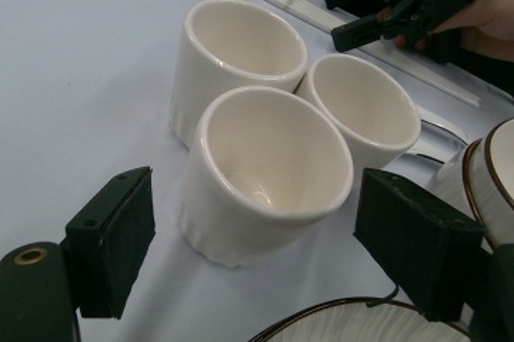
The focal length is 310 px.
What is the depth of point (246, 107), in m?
0.134
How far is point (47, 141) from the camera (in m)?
0.166
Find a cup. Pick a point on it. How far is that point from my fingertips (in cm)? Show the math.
Where the fingertips would meet: at (254, 191), depth ≈ 11.4 cm
Cup: at (267, 180), depth ≈ 17.0 cm
Ahead = object depth − fingertip depth = 17.0 − 11.4 = 5.6 cm
Right of the fingertips ≈ 1.2 cm
Down from the fingertips ≈ -0.3 cm
Straight-line distance = √(ahead² + right² + down²) = √(5.6² + 1.2² + (-0.3)²) = 5.7 cm
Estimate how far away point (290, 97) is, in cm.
13.3
